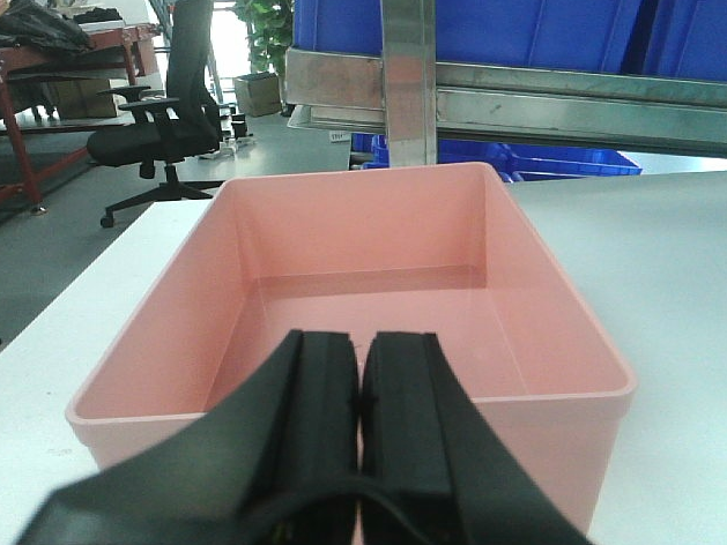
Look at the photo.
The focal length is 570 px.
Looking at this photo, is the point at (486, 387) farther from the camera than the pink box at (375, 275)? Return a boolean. false
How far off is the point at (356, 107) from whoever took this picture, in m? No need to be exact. The depth is 0.70 m.
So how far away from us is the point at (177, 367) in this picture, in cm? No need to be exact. 34 cm or so.
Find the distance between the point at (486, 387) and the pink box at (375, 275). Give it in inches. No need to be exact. 7 in
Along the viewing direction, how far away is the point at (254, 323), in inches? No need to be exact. That's 19 in.
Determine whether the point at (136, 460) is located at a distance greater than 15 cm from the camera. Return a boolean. false
